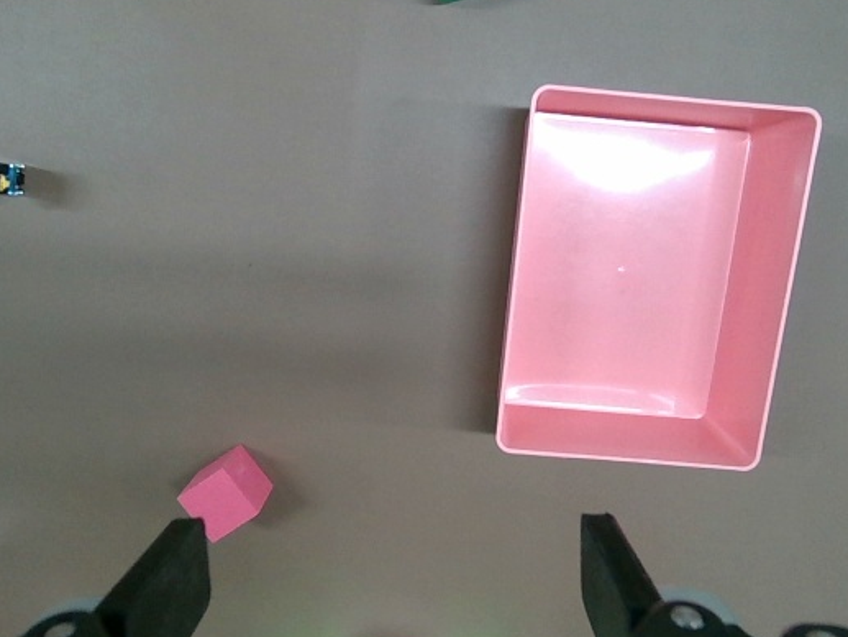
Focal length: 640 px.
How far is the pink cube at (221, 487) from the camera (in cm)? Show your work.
Real size ≈ 6.8 cm
Edge pixels: (205, 466), (247, 520)
Size in pixels = sqrt((247 - 205)^2 + (520 - 466)^2) = 68 px
Depth = focal length * real size / size in pixels = 640 * 6.8 / 68 = 64.0 cm
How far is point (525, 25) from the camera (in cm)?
60.3
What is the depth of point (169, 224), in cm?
64.4
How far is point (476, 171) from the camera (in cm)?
62.9
